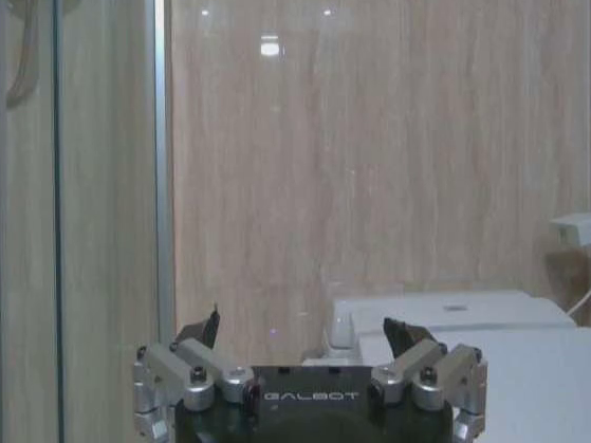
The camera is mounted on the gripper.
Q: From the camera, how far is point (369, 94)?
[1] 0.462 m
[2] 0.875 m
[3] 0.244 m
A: 2
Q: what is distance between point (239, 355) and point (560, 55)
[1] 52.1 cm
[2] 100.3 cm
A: 2
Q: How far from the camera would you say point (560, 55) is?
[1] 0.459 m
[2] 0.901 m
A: 2
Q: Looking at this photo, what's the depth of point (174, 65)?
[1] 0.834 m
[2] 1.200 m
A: 1
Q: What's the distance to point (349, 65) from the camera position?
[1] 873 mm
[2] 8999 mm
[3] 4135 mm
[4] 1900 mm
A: 1
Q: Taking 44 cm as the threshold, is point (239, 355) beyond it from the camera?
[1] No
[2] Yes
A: 2
